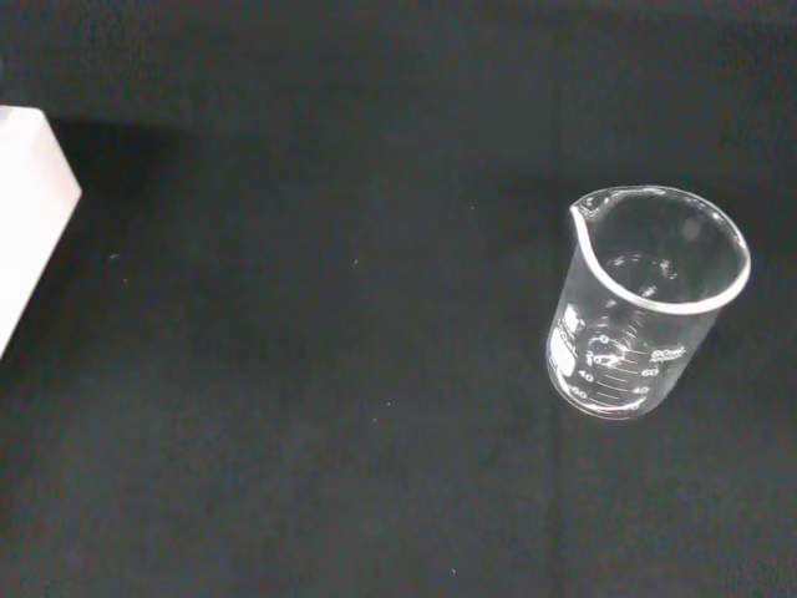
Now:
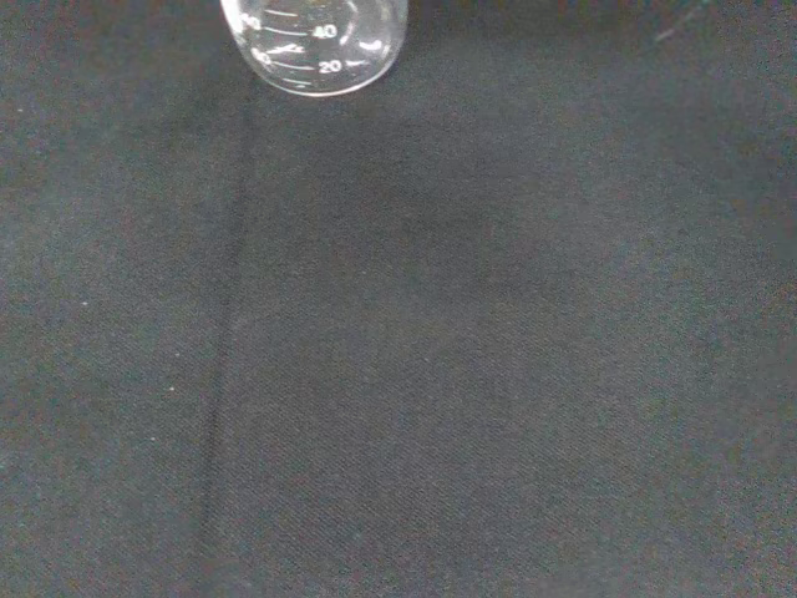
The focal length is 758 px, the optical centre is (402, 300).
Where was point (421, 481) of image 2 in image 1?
out of view
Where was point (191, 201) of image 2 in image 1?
[512, 484]
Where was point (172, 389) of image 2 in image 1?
out of view
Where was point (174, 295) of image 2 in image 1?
[508, 563]
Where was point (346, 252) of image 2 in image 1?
[634, 541]
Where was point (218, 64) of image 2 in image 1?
[520, 372]
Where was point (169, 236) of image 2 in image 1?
[499, 511]
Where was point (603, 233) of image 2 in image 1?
out of view
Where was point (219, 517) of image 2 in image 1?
out of view
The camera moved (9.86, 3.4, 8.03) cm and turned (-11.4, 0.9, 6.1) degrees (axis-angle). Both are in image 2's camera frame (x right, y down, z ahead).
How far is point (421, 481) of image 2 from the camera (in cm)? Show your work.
Match in image 1: out of view, so can't triangulate
Estimated depth ≈ 18.0 cm
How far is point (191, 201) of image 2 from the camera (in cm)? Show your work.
Match in image 1: (512, 484)
Lens distortion: small
Corrected for the turn = (512, 484) rotated by (11.4, -0.9, -6.1) degrees = (508, 318)
Disparity in x = 508 − 191 = 317 px
Pixels from centre = 508 − 402 = 106 px
Depth = (focal length × move right − pixels from centre × move ahead) ÷ disparity = (758 × 9.86 − 106 × 8.03) ÷ 317 = (7473.88 − 851.18) ÷ 317 = 6622.7 ÷ 317 = 20.9 cm
